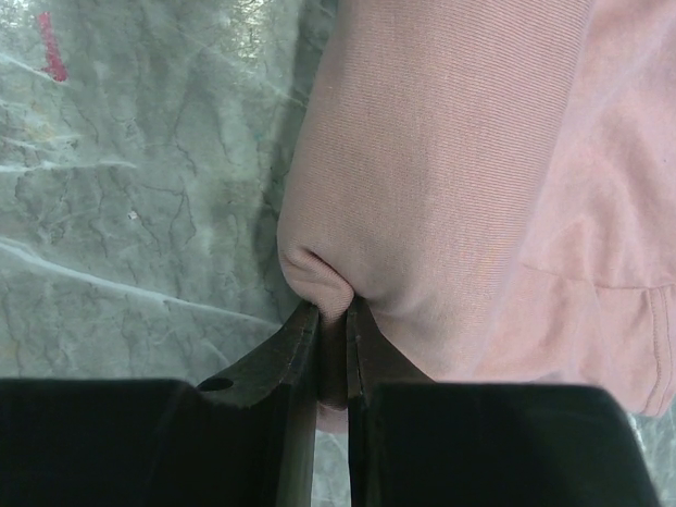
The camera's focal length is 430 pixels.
Given the spot at pixel 301,359 and the spot at pixel 379,184, return the one closer to the camera.
The spot at pixel 301,359.
Given the spot at pixel 673,174 and the pink t-shirt near 450,157, return the one closer to the camera.
The pink t-shirt near 450,157.
Give the depth of the spot at pixel 145,107 relative to the camera.
Around 5.0 in.
How far back from the lens is the spot at pixel 164,65?
Around 4.9 in.
How far does the camera sit from the spot at pixel 470,255?
Around 5.0 in.
What distance is the spot at pixel 217,168 from the camera at?
Around 5.4 in.
